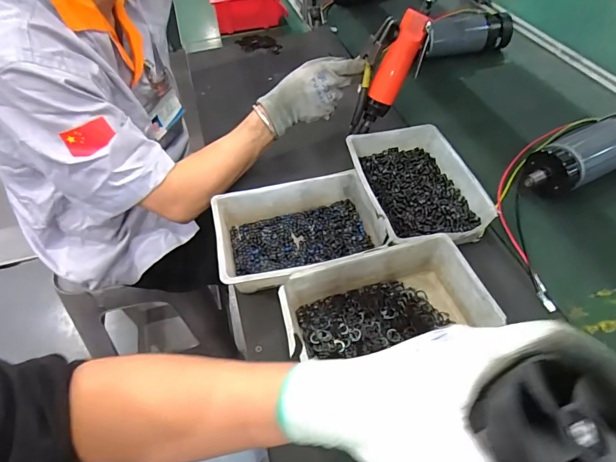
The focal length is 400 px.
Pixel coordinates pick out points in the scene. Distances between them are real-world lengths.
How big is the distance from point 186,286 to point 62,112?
432 mm

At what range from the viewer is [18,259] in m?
1.556

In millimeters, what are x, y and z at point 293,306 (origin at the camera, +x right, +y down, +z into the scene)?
(-17, 88, 468)

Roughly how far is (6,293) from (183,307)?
3.497 ft

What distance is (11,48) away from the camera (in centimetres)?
44.0

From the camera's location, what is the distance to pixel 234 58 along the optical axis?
95.3cm

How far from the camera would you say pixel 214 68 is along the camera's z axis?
90.5cm

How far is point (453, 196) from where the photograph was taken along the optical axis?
56.0cm

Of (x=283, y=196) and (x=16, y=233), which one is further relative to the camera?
(x=16, y=233)

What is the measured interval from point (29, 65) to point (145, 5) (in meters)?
0.331

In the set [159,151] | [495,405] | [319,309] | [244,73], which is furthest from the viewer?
[244,73]

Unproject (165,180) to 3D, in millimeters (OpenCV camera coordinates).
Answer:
(-199, -71, 559)

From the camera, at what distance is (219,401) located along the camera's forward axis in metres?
0.272

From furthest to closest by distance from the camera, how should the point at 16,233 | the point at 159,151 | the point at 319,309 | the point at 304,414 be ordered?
1. the point at 16,233
2. the point at 159,151
3. the point at 319,309
4. the point at 304,414

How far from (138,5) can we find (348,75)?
0.406 metres

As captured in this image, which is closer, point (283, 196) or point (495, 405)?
point (495, 405)

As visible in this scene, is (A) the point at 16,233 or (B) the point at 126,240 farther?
(A) the point at 16,233

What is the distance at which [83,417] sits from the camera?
0.304 meters

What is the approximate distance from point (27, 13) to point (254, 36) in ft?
2.012

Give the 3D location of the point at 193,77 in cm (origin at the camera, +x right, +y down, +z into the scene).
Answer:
(-26.5, -35.3, 92.6)

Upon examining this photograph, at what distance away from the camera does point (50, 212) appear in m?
0.643

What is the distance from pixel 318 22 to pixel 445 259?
810 mm

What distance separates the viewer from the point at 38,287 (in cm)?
155.9
